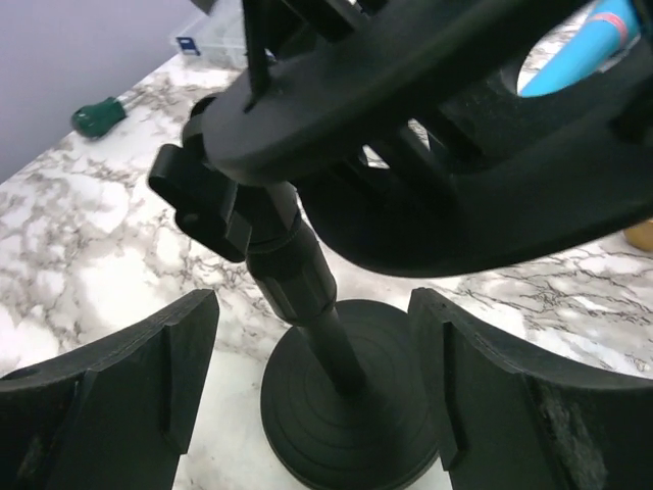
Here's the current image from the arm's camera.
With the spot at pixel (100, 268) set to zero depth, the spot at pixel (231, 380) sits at -88 mm.
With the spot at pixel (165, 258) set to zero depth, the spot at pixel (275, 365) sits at -94 mm.
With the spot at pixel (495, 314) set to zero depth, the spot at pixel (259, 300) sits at 45 mm.
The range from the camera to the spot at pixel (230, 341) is 271 mm.
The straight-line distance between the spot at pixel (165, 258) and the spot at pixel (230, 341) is 106 mm.
